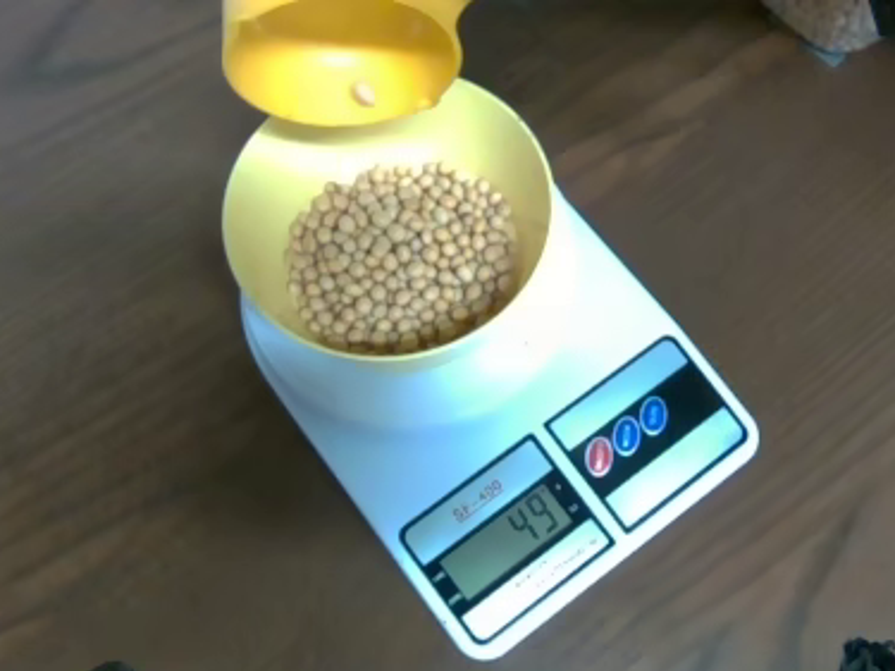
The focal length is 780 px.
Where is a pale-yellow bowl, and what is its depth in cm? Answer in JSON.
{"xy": [471, 134], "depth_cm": 30.7}
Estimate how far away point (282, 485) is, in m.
0.333
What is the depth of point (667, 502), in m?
0.315
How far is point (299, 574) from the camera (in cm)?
32.2
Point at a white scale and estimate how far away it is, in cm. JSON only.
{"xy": [514, 488], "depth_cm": 31.0}
